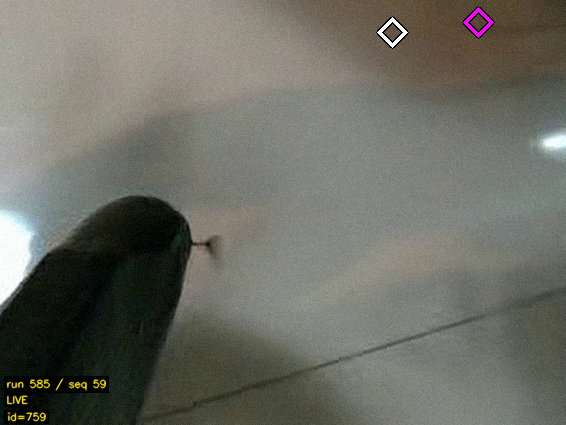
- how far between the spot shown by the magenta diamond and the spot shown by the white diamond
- Close to 123 mm.
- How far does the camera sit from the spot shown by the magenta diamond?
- It's roughly 809 mm from the lens.
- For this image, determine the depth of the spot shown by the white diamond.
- Around 803 mm.
